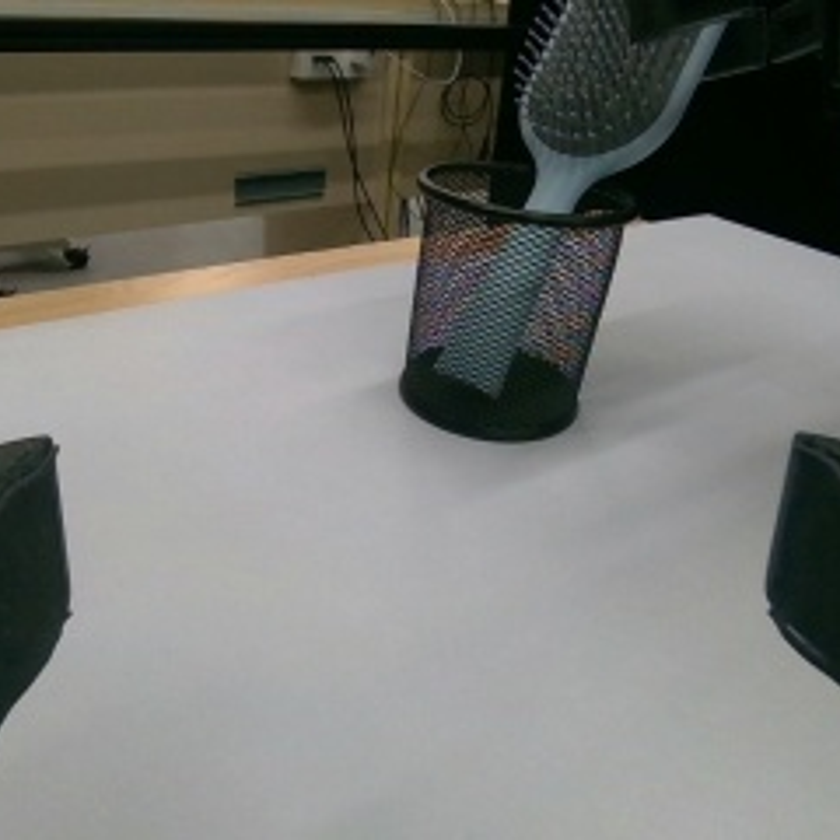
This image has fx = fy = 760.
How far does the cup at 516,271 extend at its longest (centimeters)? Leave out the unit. 12
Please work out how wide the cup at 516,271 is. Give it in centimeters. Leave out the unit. 8
